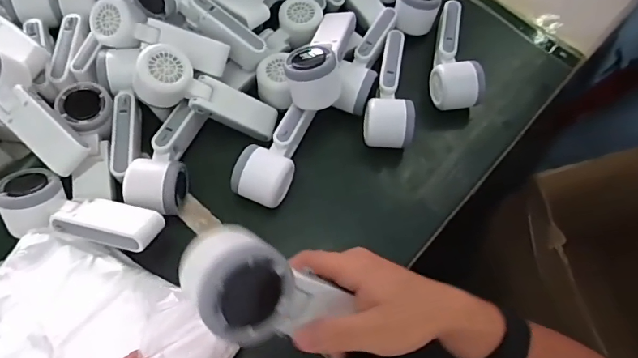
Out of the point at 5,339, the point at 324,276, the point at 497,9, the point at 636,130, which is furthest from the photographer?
the point at 636,130

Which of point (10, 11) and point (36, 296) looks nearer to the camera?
point (36, 296)

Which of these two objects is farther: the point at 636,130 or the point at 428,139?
the point at 636,130

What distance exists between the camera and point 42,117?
470 millimetres

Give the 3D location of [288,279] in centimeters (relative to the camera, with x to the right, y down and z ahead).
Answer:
(-1.9, 6.1, 28.0)

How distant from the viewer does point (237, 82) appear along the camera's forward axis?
0.565 metres

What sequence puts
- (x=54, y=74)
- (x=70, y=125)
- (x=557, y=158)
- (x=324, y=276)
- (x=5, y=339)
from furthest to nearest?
(x=557, y=158)
(x=54, y=74)
(x=70, y=125)
(x=5, y=339)
(x=324, y=276)

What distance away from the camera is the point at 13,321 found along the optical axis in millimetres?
421

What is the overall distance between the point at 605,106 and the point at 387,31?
0.582m

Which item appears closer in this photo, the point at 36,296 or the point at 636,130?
the point at 36,296

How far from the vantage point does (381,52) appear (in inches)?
23.06

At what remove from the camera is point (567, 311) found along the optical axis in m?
0.677

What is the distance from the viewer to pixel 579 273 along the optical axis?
4.574 feet

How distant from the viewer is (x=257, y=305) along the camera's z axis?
0.894 feet

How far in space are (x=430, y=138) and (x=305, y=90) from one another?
0.175m

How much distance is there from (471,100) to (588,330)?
1.258 ft

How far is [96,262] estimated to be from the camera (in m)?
0.444

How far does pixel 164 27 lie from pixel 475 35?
436 millimetres

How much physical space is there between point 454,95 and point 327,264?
1.063 feet

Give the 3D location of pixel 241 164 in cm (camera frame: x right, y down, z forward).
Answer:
(-8.4, -1.6, 49.5)

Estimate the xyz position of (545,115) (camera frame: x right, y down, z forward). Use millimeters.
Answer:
(463, -130, 920)

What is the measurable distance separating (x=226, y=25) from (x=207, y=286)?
0.366 m

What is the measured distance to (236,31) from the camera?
0.534 m
